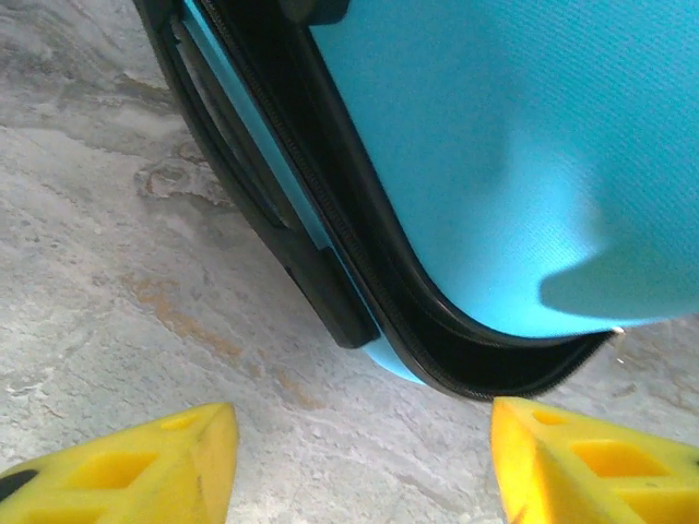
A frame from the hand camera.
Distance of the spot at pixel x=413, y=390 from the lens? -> Approx. 25.5 centimeters
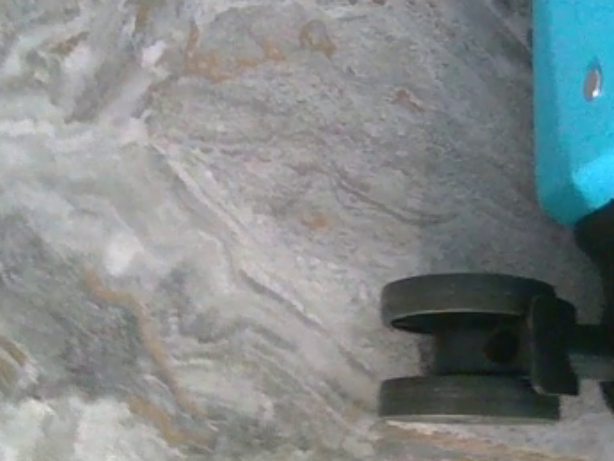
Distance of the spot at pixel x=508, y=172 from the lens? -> Approx. 27.0 centimeters
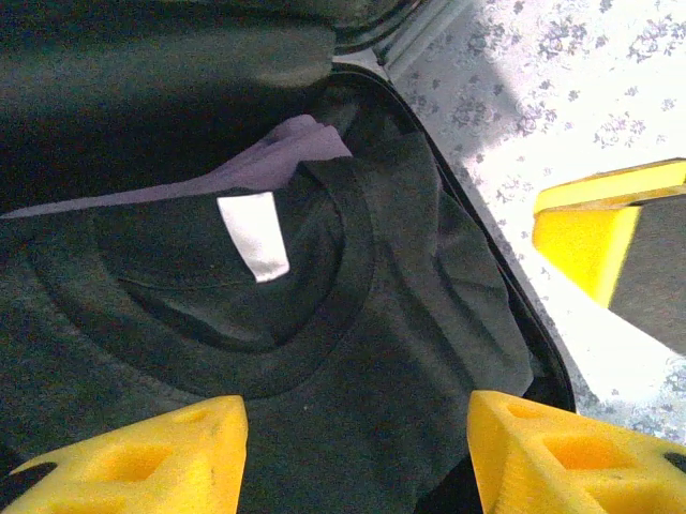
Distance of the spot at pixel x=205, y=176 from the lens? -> Approx. 26.9 centimeters
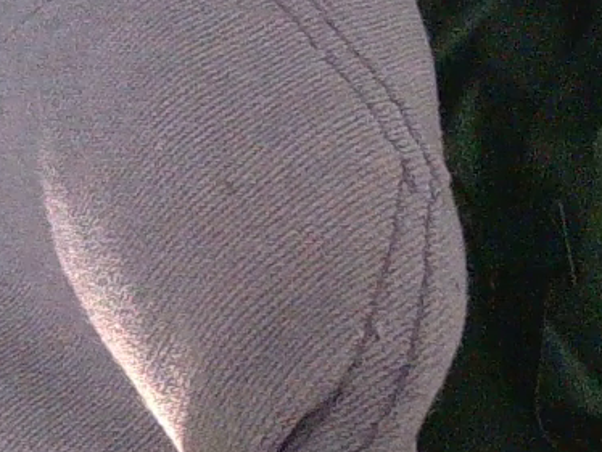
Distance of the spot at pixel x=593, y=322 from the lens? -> Approx. 20.7 centimeters
